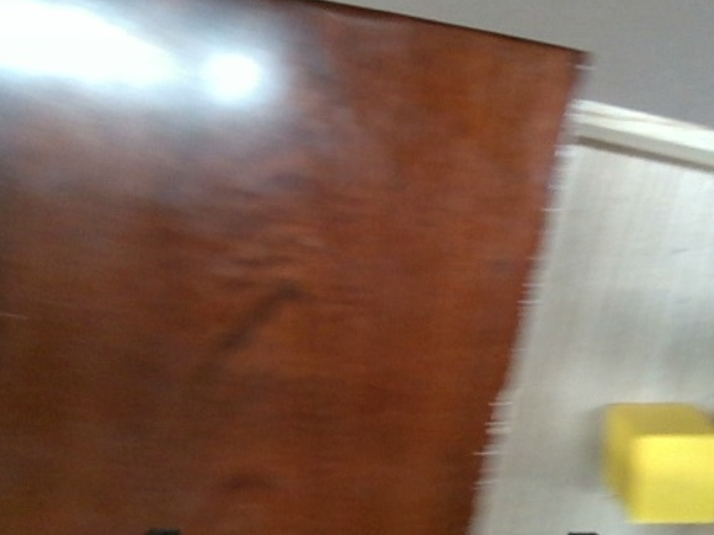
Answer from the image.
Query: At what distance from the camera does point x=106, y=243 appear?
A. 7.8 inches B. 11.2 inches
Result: B
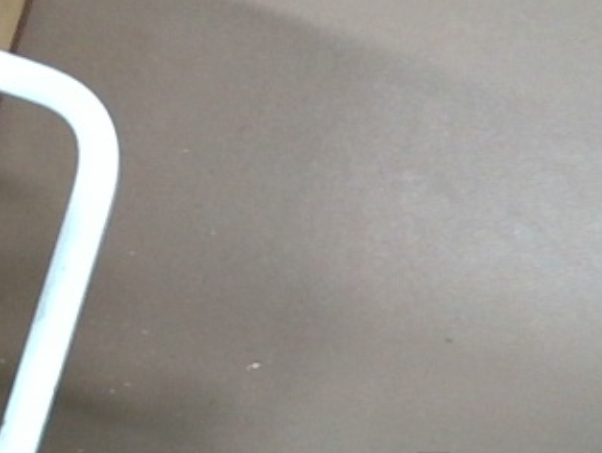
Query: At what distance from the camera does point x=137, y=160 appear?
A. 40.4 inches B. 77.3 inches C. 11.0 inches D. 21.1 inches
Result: C
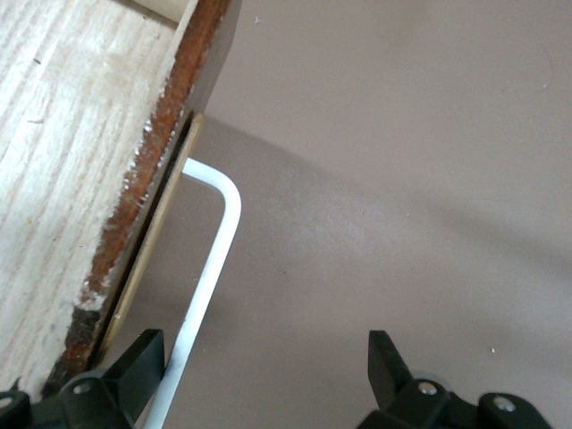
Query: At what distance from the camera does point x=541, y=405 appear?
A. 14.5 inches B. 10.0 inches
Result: A
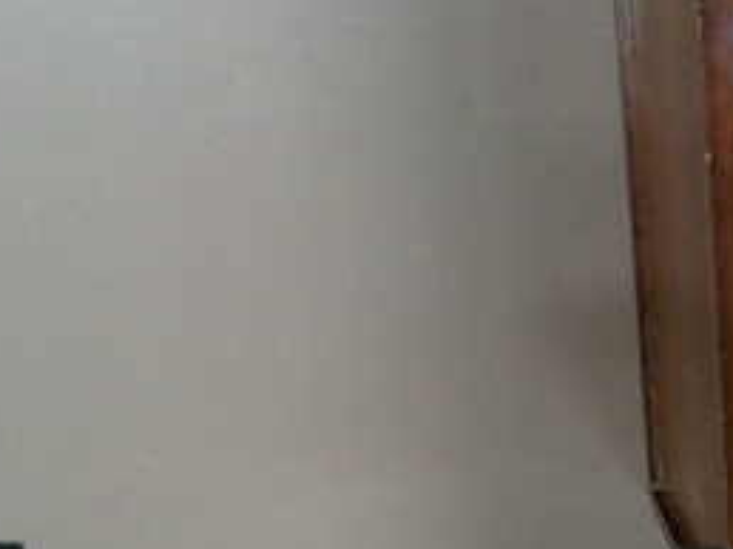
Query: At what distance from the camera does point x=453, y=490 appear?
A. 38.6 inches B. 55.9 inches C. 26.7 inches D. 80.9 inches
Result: C
